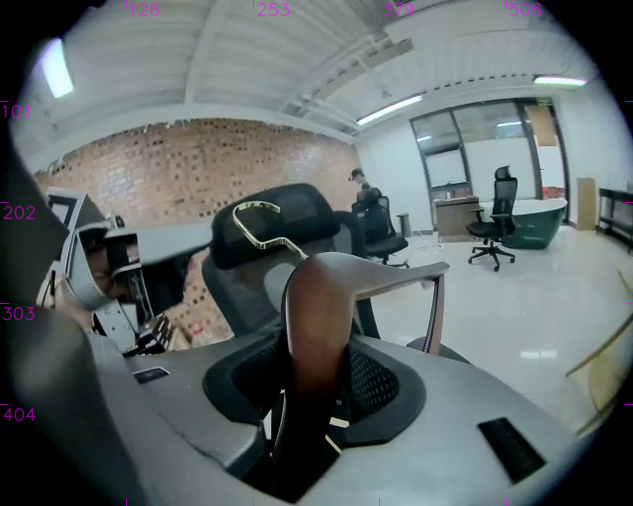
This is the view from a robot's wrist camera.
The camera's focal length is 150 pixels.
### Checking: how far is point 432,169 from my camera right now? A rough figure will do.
It's roughly 3.6 metres from the lens.

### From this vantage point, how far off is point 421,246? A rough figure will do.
Point 421,246 sits about 3.5 metres away.

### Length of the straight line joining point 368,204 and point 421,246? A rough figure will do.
It comes to 2.3 metres.

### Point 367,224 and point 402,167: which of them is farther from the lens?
That's point 402,167.

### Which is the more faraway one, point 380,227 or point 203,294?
That's point 380,227.

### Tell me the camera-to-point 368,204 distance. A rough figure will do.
2.6 metres from the camera.

